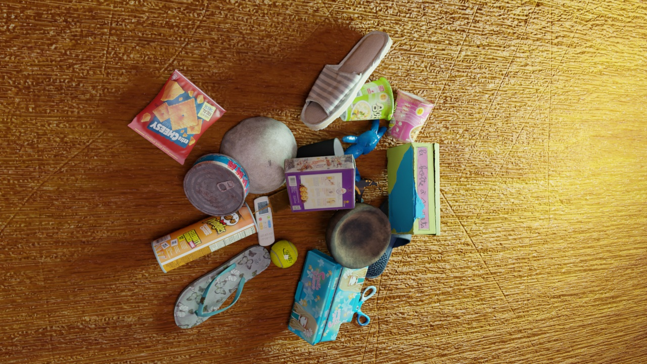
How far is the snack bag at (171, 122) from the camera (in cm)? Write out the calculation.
Opposite edges: (200, 89), (154, 145)
Actual size parallel to the image plane ≈ 14.5 cm
Size in the image = √((200 - 154)² + (145 - 89)²) = 72 px
Focal length ≈ 460 px
Distance from the camera = focal length × actual size / size in the image = 460 × 14.5 / 72 = 92.6 cm
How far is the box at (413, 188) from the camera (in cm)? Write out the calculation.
Opposite edges: (413, 142), (414, 234)
Actual size parallel to the image plane ≈ 22.3 cm
Size in the image = √((414 - 413)² + (234 - 142)²) = 92 px
Distance from the camera = focal length × actual size / size in the image = 460 × 22.3 / 92 = 111.5 cm
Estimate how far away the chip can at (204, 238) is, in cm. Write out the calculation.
Opposite edges: (155, 257), (252, 214)
Actual size parallel to the image plane ≈ 23.2 cm
Size in the image = √((252 - 155)² + (257 - 214)²) = 106 px
Distance from the camera = focal length × actual size / size in the image = 460 × 23.2 / 106 = 100.7 cm
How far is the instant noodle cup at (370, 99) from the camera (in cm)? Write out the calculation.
Opposite edges: (340, 116), (392, 115)
Actual size parallel to the image plane ≈ 11.8 cm
Size in the image = √((392 - 340)² + (116 - 115)²) = 52 px
Distance from the camera = focal length × actual size / size in the image = 460 × 11.8 / 52 = 104.4 cm
